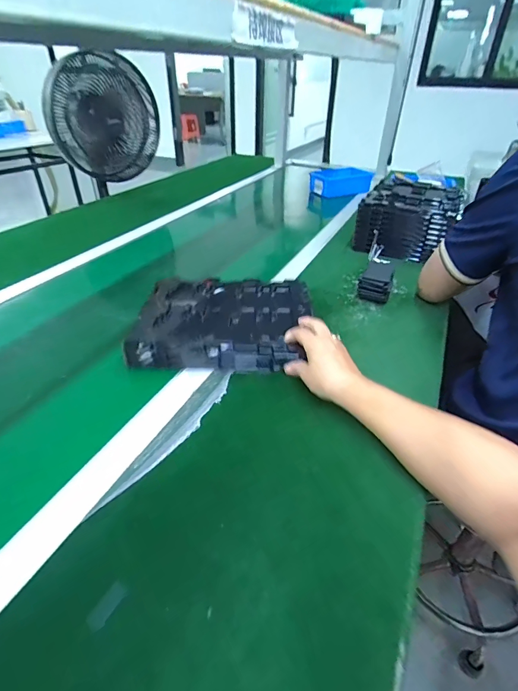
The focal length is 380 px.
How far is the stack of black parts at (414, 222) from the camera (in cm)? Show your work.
Edge pixels: (357, 211), (461, 211)
True size: about 25.5 cm
Size in the image = 461 - 357 = 104 px
Distance from the camera = focal length * true size / size in the image = 380 * 25.5 / 104 = 93.2 cm
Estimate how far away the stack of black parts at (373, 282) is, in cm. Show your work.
Edge pixels: (375, 261), (375, 304)
True size: about 8.2 cm
Size in the image = 304 - 261 = 43 px
Distance from the camera = focal length * true size / size in the image = 380 * 8.2 / 43 = 72.5 cm
